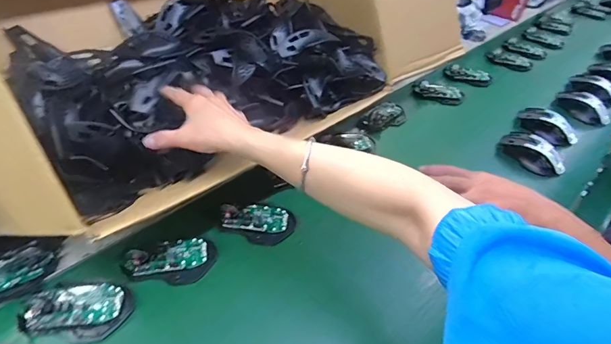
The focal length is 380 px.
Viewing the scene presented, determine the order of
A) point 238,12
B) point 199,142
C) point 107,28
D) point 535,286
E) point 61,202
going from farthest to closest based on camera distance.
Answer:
1. point 238,12
2. point 107,28
3. point 199,142
4. point 61,202
5. point 535,286

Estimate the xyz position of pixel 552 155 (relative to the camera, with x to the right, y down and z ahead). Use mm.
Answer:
(454, -31, 712)

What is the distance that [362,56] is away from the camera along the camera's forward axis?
0.643 m

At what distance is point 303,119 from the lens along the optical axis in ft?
1.980

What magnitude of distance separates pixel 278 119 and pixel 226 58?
125mm

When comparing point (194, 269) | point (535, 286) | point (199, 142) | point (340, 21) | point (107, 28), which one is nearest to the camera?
point (535, 286)

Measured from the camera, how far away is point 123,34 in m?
0.557

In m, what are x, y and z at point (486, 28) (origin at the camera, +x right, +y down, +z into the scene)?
(0.565, -0.450, 1.213)

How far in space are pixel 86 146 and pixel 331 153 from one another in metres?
0.305

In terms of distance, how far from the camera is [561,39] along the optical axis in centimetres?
123.7

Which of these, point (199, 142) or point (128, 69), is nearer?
point (199, 142)

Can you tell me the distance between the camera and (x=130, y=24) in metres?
0.561

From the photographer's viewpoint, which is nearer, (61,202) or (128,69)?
(61,202)

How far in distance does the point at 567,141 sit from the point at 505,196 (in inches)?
14.08

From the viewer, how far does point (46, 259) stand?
0.463m

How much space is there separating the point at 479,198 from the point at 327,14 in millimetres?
406

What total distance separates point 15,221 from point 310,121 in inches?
15.74

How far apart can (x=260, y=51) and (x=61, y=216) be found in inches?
14.31

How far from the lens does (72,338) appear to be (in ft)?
1.334

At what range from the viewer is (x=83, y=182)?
0.462 m

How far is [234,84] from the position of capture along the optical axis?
1.864ft

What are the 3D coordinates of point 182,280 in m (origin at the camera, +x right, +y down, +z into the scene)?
(-0.155, 0.136, 0.472)

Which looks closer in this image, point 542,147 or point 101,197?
point 101,197
